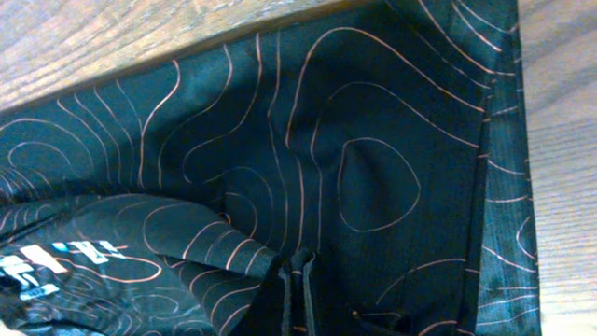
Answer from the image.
How far off is pixel (166,141) from whoever took this picture?
=> approx. 191 millimeters
How far is pixel (359,127) from pixel (199,25)?
=> approx. 94 millimeters
how far is pixel (236,125) from pixel (45,87) in real life
=> approx. 123 millimeters
